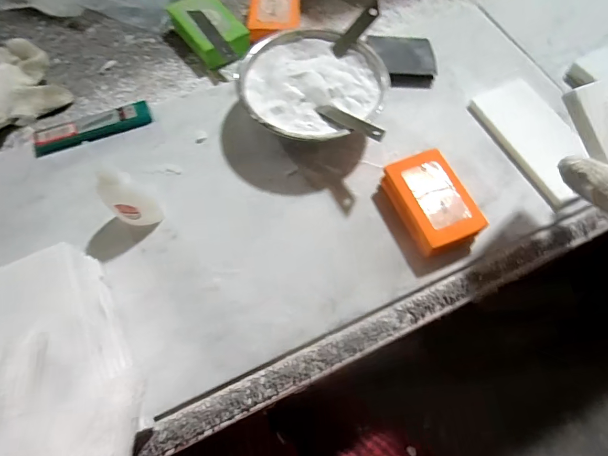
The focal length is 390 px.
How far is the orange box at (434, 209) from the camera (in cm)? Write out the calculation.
Edges: (406, 157), (457, 242)
True size ≈ 9.4 cm
Apparent size = √((457 - 406)² + (242 - 157)²) = 99 px
Distance = focal length × true size / apparent size = 390 × 9.4 / 99 = 37.0 cm
